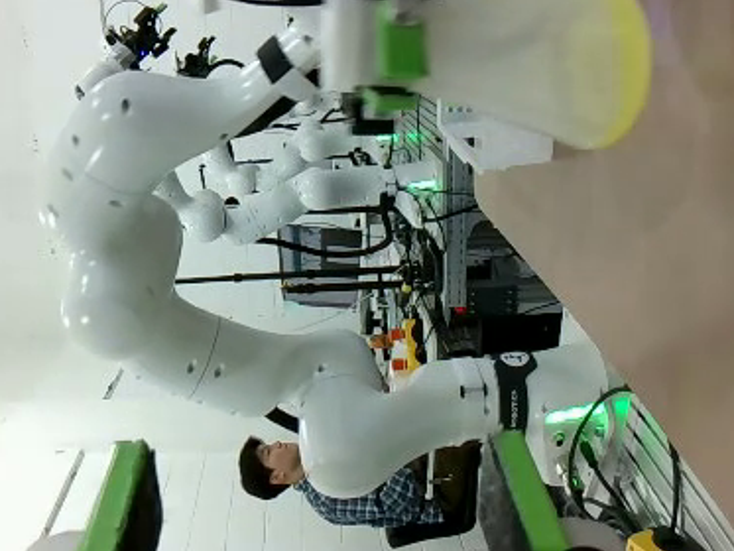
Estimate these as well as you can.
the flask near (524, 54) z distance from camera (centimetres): 37.6
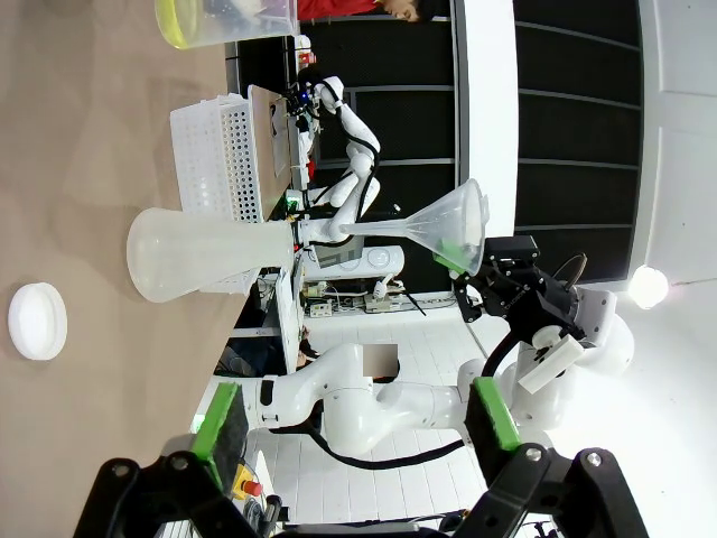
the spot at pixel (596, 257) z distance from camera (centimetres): 497.4
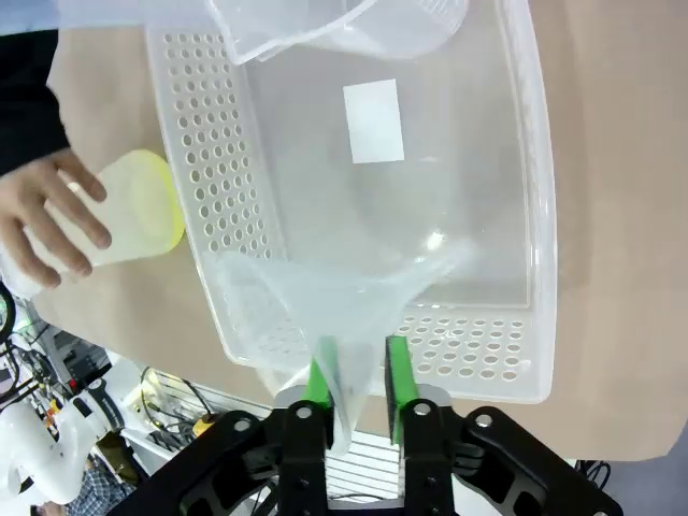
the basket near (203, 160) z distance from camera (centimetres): 23.8
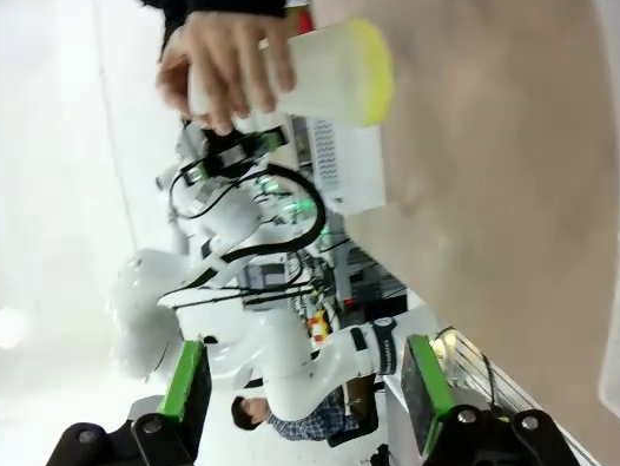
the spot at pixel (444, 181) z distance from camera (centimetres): 49.6
